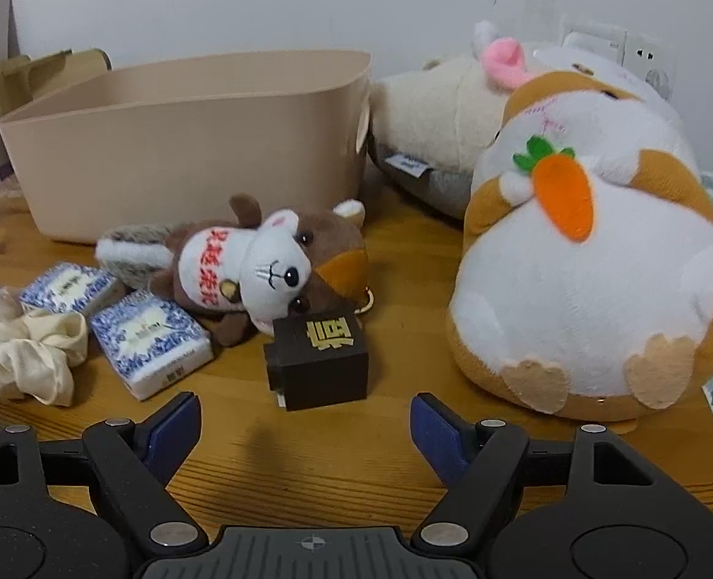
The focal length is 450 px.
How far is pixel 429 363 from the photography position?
240mm

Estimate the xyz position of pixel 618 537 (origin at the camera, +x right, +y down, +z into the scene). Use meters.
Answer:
(0.040, 0.036, 0.053)

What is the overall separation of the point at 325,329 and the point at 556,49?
12.21 inches

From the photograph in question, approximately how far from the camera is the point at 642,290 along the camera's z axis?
0.467 ft

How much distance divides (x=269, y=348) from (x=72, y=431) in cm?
11.2

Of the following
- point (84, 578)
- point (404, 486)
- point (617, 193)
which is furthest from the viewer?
point (404, 486)

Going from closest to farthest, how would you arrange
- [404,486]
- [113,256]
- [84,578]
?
[84,578], [404,486], [113,256]

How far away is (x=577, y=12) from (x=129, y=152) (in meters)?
0.526

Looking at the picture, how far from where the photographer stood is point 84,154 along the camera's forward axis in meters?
0.264

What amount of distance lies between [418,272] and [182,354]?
0.162 meters

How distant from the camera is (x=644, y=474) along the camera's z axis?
0.069 metres

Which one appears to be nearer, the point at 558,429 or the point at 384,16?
the point at 558,429

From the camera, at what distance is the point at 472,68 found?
30.0 cm

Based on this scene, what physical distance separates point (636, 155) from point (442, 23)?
0.418m

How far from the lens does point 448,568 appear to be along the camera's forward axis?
0.169 feet

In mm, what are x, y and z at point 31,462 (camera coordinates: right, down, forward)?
(-58, 32, 64)

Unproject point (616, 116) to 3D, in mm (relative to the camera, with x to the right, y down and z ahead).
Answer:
(117, -76, 170)

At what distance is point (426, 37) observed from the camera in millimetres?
493

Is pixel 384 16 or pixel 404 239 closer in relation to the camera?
pixel 404 239

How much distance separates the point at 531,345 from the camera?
169mm

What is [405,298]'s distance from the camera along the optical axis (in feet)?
0.932

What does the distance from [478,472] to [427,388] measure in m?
0.149

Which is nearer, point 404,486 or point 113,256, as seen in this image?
point 404,486
